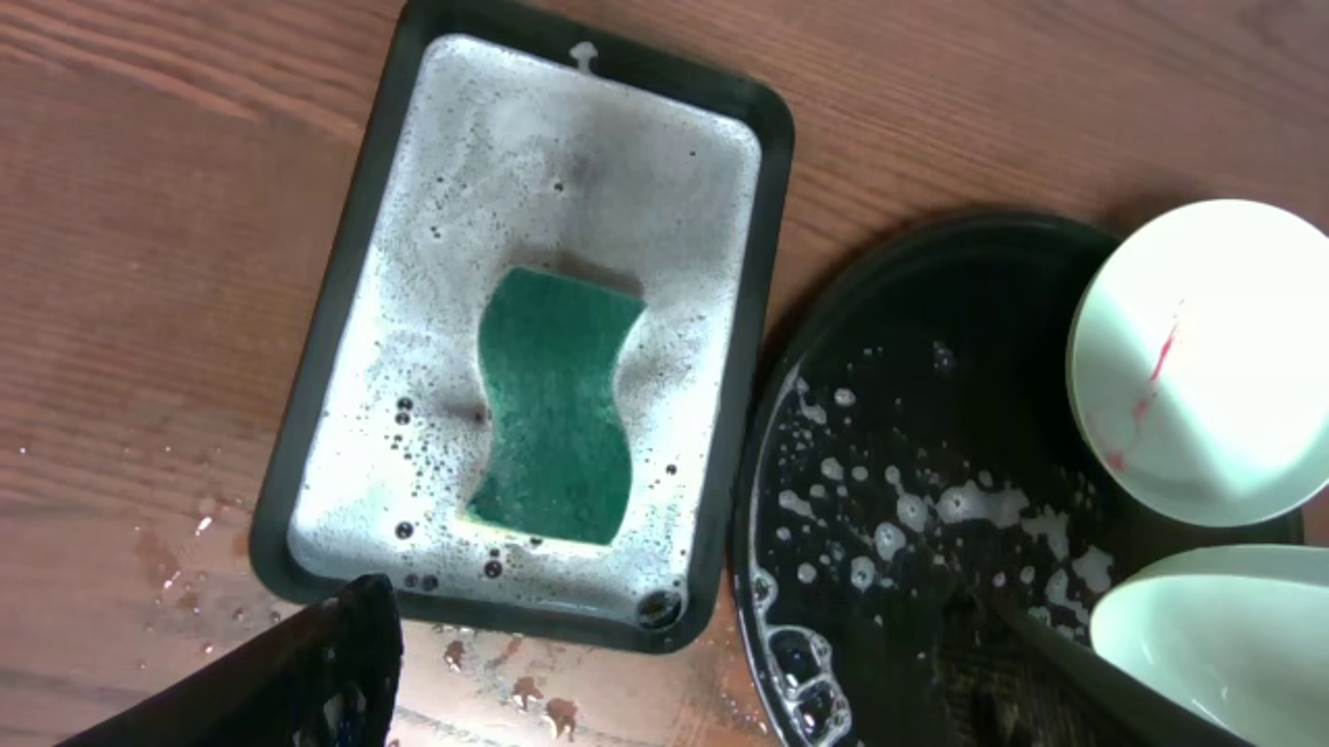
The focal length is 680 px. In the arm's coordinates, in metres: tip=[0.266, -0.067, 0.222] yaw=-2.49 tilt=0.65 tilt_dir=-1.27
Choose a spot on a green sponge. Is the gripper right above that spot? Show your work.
Green sponge: at (553, 405)
Where the gripper would land: (544, 521)
Error right in the picture ≈ 0.001 m
Error up in the picture ≈ 0.049 m
Picture right, in the arm's axes = (cos(yaw), sin(yaw)) = (cos(-2.49), sin(-2.49)) = (-0.795, -0.606)
Picture up, in the arm's axes = (-sin(yaw), cos(yaw)) = (0.606, -0.795)
Move = error right × picture right + error up × picture up = 0.001 × (-0.795, -0.606) + 0.049 × (0.606, -0.795) = (0.029, -0.040) m
Target = tip + move = (0.266, -0.067) + (0.029, -0.040) = (0.295, -0.107) m
Length of the move = √(0.029² + (-0.040)²) = 0.049 m
Lined up (within 0.02 m)? 0.049 ≥ 0.02, so no
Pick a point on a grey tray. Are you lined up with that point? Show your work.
Grey tray: at (603, 208)
Where the gripper would land: (544, 521)
Error right in the picture ≈ 0.024 m
Error up in the picture ≈ 0.149 m
Picture right, in the arm's axes = (cos(yaw), sin(yaw)) = (cos(-2.49), sin(-2.49)) = (-0.795, -0.606)
Picture up, in the arm's axes = (-sin(yaw), cos(yaw)) = (0.606, -0.795)
Move = error right × picture right + error up × picture up = 0.024 × (-0.795, -0.606) + 0.149 × (0.606, -0.795) = (0.071, -0.133) m
Target = tip + move = (0.266, -0.067) + (0.071, -0.133) = (0.337, -0.200) m
Length of the move = √(0.071² + (-0.133)²) = 0.151 m
Lined up (within 0.02 m)? 0.151 ≥ 0.02, so no
